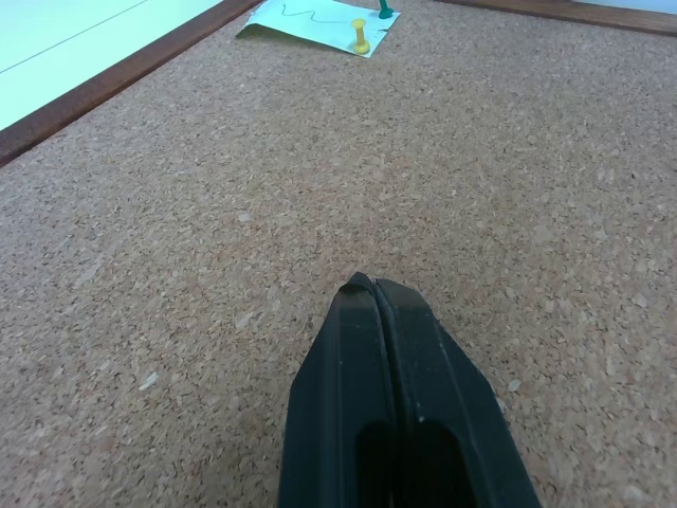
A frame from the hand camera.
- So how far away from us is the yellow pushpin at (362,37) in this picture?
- About 18.7 centimetres
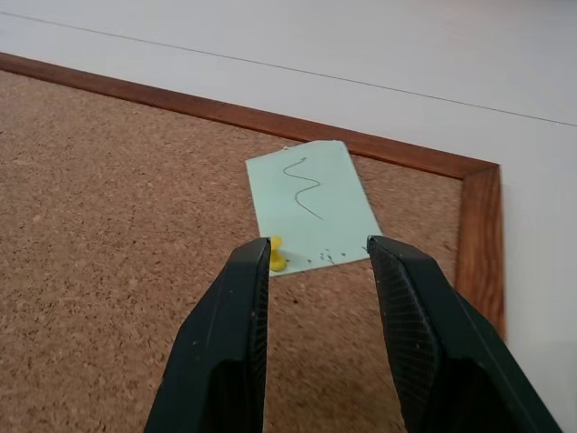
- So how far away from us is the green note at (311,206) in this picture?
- About 16.4 centimetres
